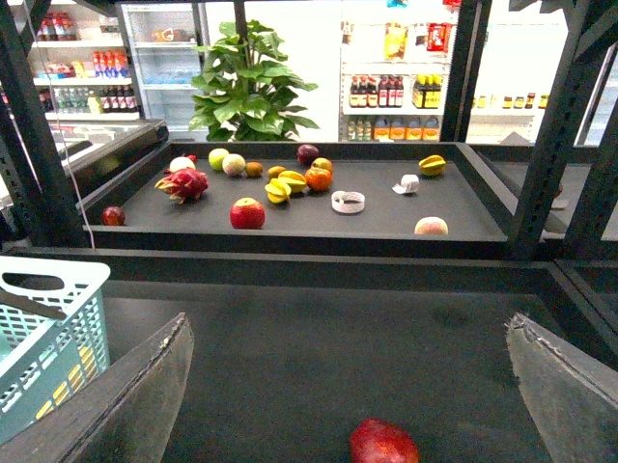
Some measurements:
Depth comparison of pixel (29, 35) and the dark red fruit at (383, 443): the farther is pixel (29, 35).
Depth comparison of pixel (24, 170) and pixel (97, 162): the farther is pixel (97, 162).
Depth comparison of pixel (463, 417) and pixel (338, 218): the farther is pixel (338, 218).
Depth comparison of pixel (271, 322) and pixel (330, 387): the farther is pixel (271, 322).
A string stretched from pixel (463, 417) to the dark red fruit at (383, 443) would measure 15.4 centimeters.
